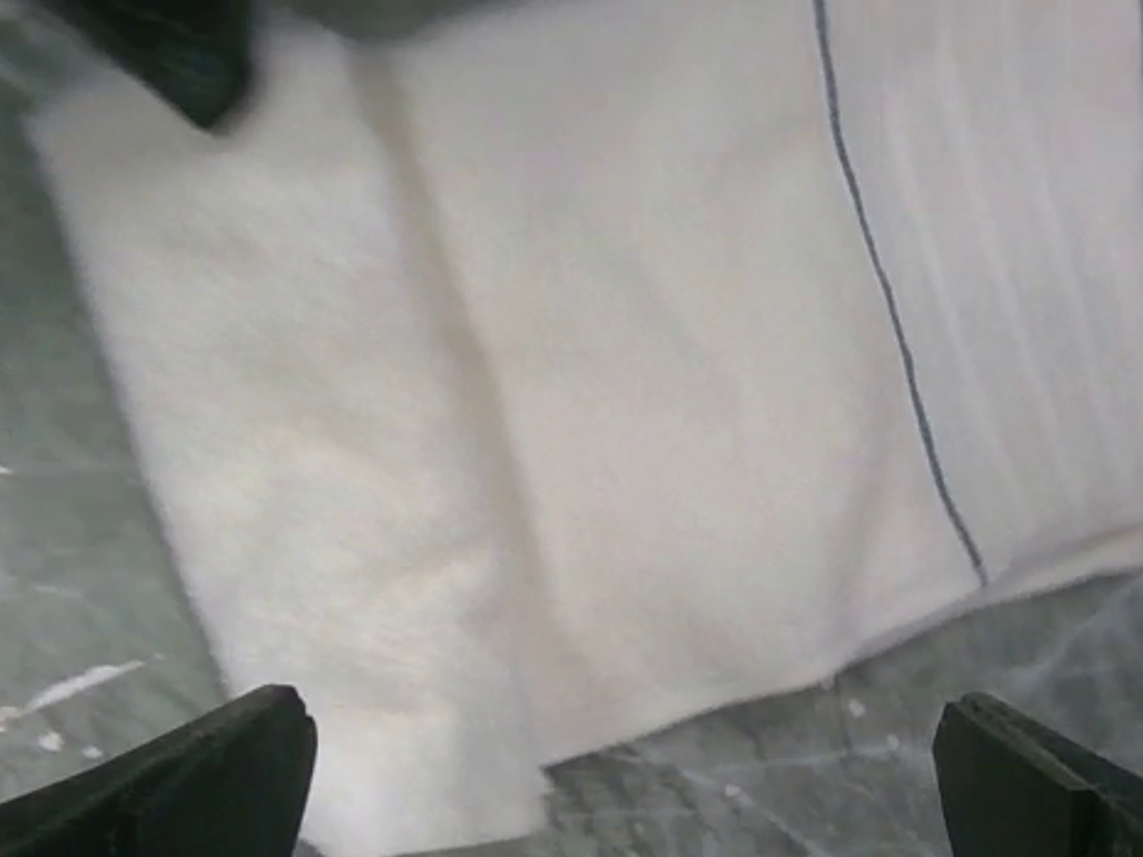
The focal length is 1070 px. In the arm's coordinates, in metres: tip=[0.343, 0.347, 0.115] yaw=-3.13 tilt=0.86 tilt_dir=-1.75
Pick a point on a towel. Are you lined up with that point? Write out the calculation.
Towel: pixel (639, 326)
Going straight down, the gripper lands at: (551, 654)
Gap right in the picture ≈ 0.018 m
Gap up in the picture ≈ 0.072 m
Picture right, in the arm's axes = (cos(yaw), sin(yaw)) = (cos(-3.13), sin(-3.13)) = (-1.000, -0.012)
Picture up, in the arm's axes = (-sin(yaw), cos(yaw)) = (0.012, -1.000)
Move = gap right × picture right + gap up × picture up = 0.018 × (-1.000, -0.012) + 0.072 × (0.012, -1.000) = (-0.017, -0.072) m
Goal = tip + move = (0.343, 0.347) + (-0.017, -0.072) = (0.326, 0.275) m
Distance to move = √((-0.017)² + (-0.072)²) = 0.074 m
Lined up (within 0.02 m)? 0.074 ≥ 0.02, so no
